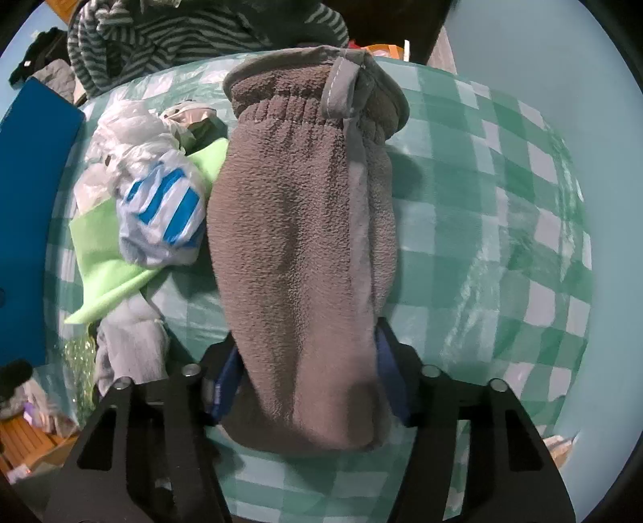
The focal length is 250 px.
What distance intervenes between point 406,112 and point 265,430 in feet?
0.552

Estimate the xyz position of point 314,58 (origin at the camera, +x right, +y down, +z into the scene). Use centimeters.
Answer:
(0.1, -8.2, 7.6)

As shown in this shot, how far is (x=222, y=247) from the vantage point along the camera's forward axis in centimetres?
8.8

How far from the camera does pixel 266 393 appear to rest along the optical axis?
0.090 metres

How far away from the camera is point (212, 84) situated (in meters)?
0.153

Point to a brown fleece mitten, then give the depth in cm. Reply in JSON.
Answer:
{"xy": [297, 240], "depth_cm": 9.1}

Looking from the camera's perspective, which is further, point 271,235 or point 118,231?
point 118,231

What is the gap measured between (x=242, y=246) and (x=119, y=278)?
0.112m

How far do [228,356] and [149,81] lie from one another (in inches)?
10.44

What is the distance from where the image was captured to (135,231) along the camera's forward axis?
0.298 feet

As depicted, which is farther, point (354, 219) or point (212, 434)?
point (212, 434)

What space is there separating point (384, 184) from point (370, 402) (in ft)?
0.321

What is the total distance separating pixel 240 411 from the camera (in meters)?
0.094

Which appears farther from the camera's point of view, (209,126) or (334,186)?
(209,126)

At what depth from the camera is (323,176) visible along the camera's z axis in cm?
8.8

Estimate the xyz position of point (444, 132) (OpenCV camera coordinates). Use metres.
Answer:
(0.091, -0.087, 0.135)

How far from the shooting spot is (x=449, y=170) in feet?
0.436

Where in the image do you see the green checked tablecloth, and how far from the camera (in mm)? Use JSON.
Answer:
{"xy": [502, 226], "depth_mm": 127}

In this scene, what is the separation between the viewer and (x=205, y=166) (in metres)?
0.128
